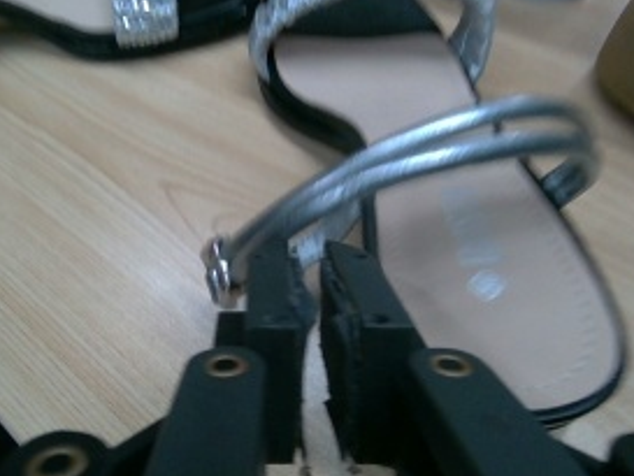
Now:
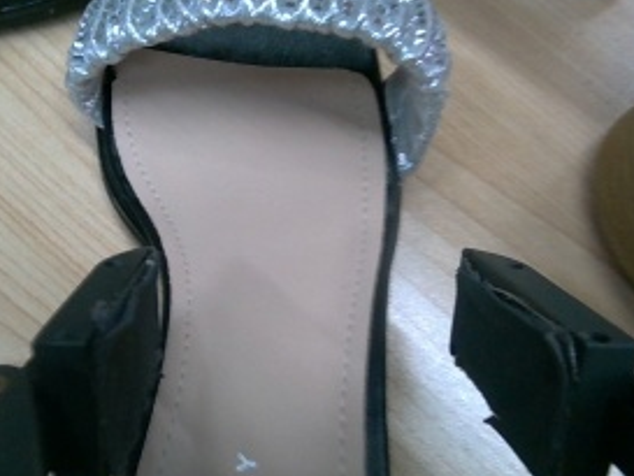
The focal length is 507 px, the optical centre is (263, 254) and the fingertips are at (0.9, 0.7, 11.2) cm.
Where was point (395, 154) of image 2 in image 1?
[468, 68]
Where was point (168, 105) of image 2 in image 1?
[311, 59]
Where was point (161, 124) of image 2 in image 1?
[310, 69]
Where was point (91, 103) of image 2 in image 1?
[263, 62]
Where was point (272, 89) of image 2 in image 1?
[377, 45]
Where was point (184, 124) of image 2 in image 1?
[325, 67]
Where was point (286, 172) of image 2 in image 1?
[400, 82]
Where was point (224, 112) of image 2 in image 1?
[349, 59]
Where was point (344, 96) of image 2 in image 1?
[423, 44]
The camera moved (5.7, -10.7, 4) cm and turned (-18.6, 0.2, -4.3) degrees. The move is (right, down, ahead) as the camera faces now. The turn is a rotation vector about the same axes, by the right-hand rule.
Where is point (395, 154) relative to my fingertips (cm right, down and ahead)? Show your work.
Same point in image 1: (468, 68)
Lens distortion: small
Corrected for the turn = (468, 68) rotated by (18.6, -0.2, 4.3) degrees = (529, -131)
Shift in y = -131 - 154 = -285 px
Pixels from centre = -131 - 254 = -385 px
Depth = (focal length * move down - pixels from centre * move ahead) / shift = (507 * (-10.7) - (-385) * 4) / (-285) = (-5424.9 - (-1540)) / (-285) = -3884.9 / (-285) = 13.6 cm
Right of the camera = (x - centre x) * depth / focal length = (395 - 263) * 13.6 / 507 = 3.5 cm
Down from the camera = (y - centre y) * depth / focal length = (154 - 254) * 13.6 / 507 = -2.7 cm
From the fingertips = (right, down, depth) - fingertips = (3.5, -2.7, 13.6) - (0.9, 0.7, 11.2) = (2.6, -3.4, 2.4) cm
Between the fingers? no
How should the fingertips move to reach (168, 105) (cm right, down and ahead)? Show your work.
Same point in image 1: (311, 59)
Lens distortion: small
Corrected for the turn = (311, 59) rotated by (18.6, -0.2, 4.3) degrees = (344, -160)
Shift in y = -160 - 105 = -265 px
Pixels from centre = -160 - 254 = -414 px
Depth = (focal length * move down - pixels from centre * move ahead) / shift = (507 * (-10.7) - (-414) * 4) / (-265) = (-5424.9 - (-1656)) / (-265) = -3768.9 / (-265) = 14.2 cm
Right of the camera = (x - centre x) * depth / focal length = (168 - 263) * 14.2 / 507 = -2.7 cm
Down from the camera = (y - centre y) * depth / focal length = (105 - 254) * 14.2 / 507 = -4.2 cm
From the fingertips = (right, down, depth) - fingertips = (-2.7, -4.2, 14.2) - (0.9, 0.7, 11.2) = (-3.6, -4.9, 3.0) cm
Between the fingers? no
